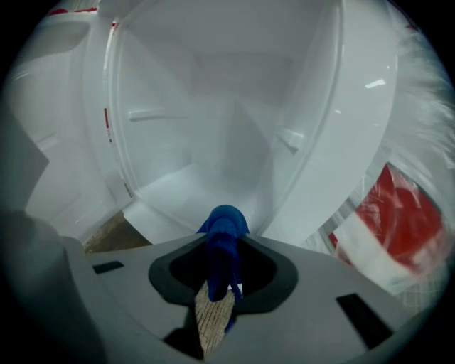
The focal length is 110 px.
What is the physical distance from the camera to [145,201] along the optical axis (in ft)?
0.61

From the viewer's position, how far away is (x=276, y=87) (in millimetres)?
139

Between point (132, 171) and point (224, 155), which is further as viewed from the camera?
point (224, 155)

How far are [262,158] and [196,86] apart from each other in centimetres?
20.8

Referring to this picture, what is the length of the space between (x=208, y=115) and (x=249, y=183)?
0.575ft

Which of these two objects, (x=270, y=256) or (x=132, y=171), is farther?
(x=132, y=171)

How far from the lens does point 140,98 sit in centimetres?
11.4

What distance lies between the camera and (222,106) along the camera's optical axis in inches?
7.40

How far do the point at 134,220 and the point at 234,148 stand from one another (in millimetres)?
257

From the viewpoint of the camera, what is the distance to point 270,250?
6.5 cm

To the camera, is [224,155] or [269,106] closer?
[269,106]

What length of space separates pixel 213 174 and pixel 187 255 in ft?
0.68

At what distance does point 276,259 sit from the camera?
0.05 metres

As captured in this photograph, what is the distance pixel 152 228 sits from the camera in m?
0.17

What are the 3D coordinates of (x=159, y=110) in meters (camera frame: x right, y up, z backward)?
(-0.123, 0.125, -0.152)

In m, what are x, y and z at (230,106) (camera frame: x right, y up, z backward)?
(0.004, 0.144, -0.184)

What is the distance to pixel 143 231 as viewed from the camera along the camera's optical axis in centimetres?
16.1
